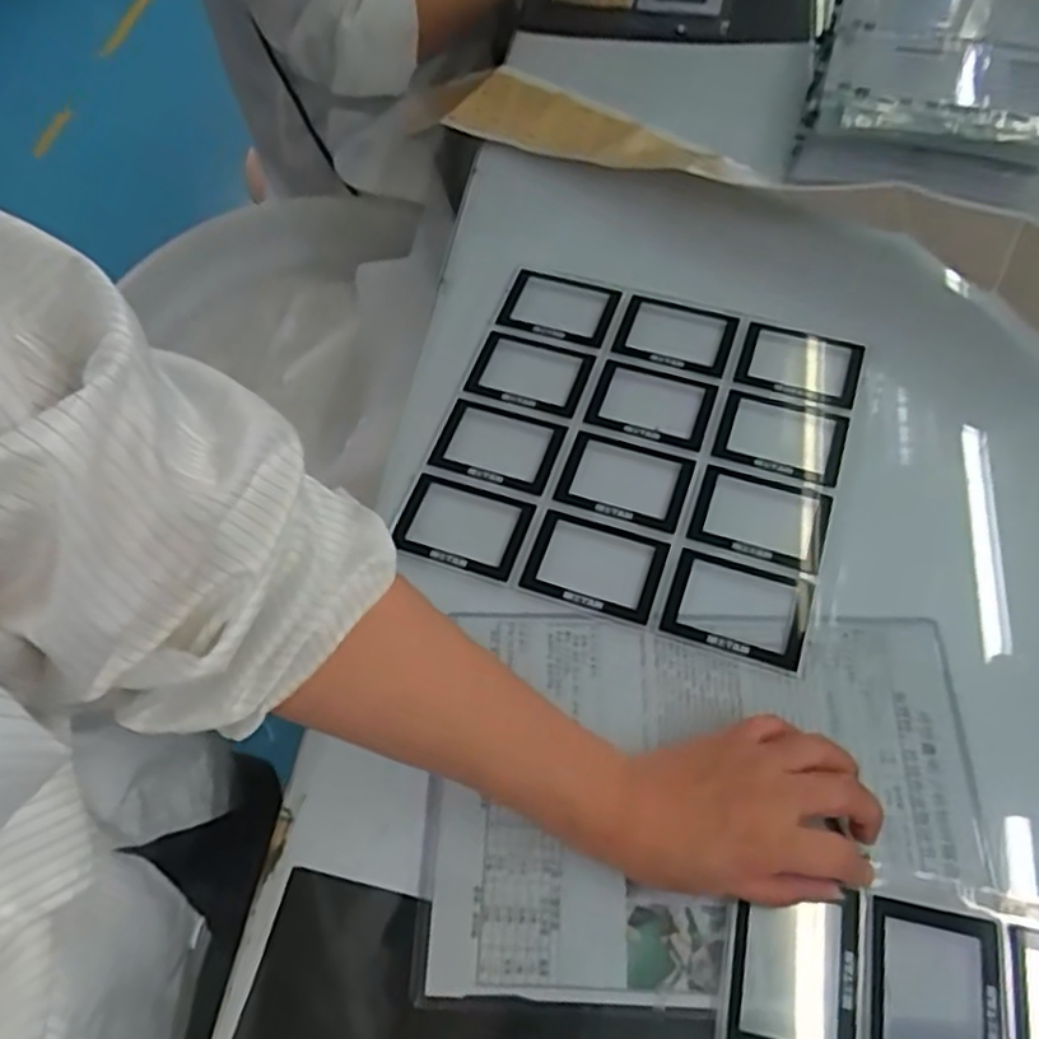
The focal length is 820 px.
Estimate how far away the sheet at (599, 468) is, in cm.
57.7
